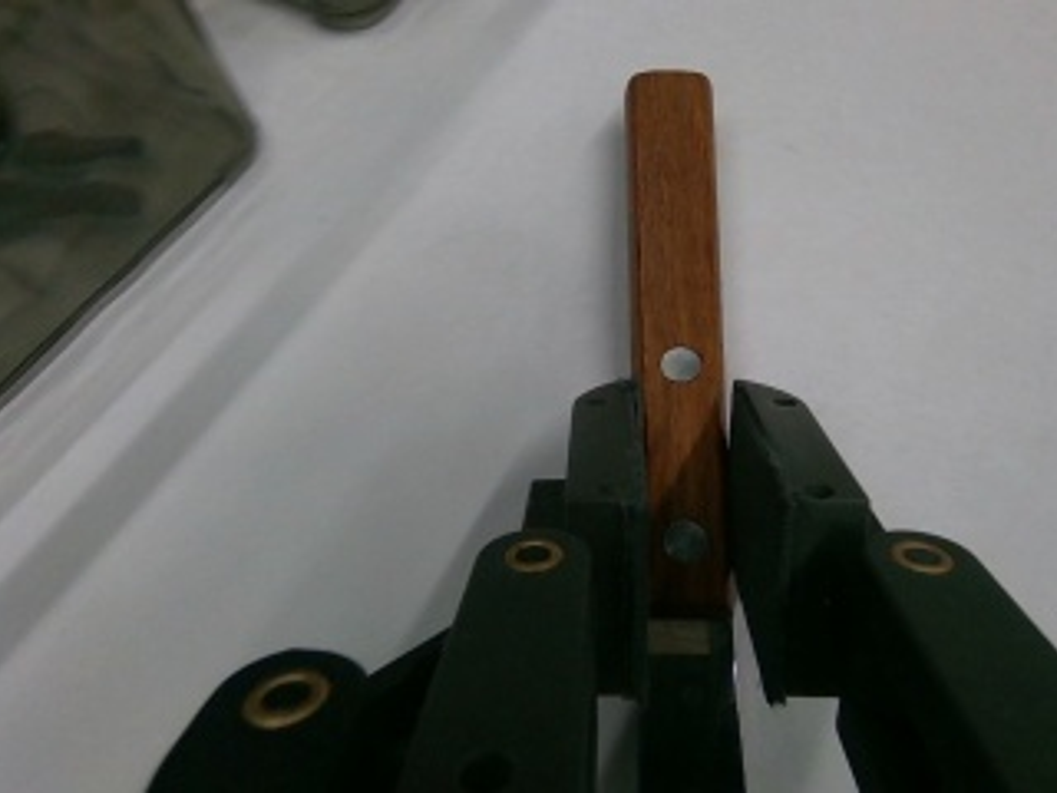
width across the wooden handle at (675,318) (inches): 0.5
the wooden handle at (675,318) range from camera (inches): 3.9
